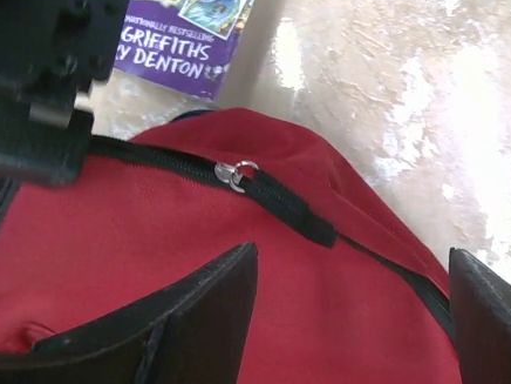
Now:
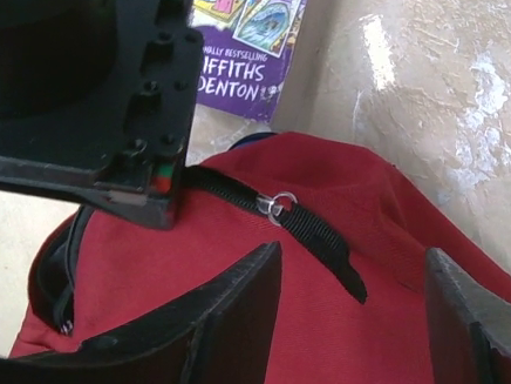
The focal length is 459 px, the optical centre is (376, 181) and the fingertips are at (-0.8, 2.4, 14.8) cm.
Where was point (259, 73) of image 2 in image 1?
[204, 53]
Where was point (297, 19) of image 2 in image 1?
[247, 6]
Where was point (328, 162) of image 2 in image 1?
[281, 137]
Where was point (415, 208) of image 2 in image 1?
[355, 186]
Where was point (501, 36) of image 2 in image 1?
[428, 46]
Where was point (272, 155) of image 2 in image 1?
[222, 129]
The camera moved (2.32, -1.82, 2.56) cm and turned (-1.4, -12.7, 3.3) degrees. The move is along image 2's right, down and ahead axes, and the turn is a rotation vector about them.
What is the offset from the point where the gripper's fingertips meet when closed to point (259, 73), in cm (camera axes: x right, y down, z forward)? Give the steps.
In image 1: (204, 53)
Lens distortion: small
Corrected for the turn = (204, 53) rotated by (1.4, 12.7, -3.3) degrees = (305, 55)
Parallax in x = 305 − 259 = 46 px
Pixels from centre = 305 − 376 = -71 px
Depth = (focal length × move right − pixels from centre × move ahead) / parallax = (459 × 2.32 − (-71) × 2.56) / 46 = (1064.88 − (-181.76)) / 46 = 1246.64 / 46 = 27.1 cm
Right of the camera = (x − centre x) × depth / focal length = (259 − 376) × 27.1 / 459 = -6.9 cm
Down from the camera = (y − centre y) × depth / focal length = (73 − 181) × 27.1 / 459 = -6.4 cm
From the fingertips = (right, down, depth) − fingertips = (-6.9, -6.4, 27.1) − (-0.8, 2.4, 14.8) = (-6.1, -8.8, 12.3) cm
Between the fingers? no
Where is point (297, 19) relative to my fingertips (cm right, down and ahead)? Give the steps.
In image 1: (247, 6)
Lens distortion: small
Corrected for the turn = (247, 6) rotated by (1.4, 12.7, -3.3) degrees = (341, 5)
Parallax in x = 341 − 297 = 44 px
Pixels from centre = 341 − 376 = -35 px
Depth = (focal length × move right − pixels from centre × move ahead) / parallax = (459 × 2.32 − (-35) × 2.56) / 44 = (1064.88 − (-89.6)) / 44 = 1154.48 / 44 = 26.2 cm
Right of the camera = (x − centre x) × depth / focal length = (297 − 376) × 26.2 / 459 = -4.5 cm
Down from the camera = (y − centre y) × depth / focal length = (19 − 181) × 26.2 / 459 = -9.2 cm
From the fingertips = (right, down, depth) − fingertips = (-4.5, -9.2, 26.2) − (-0.8, 2.4, 14.8) = (-3.7, -11.6, 11.4) cm
Between the fingers? no
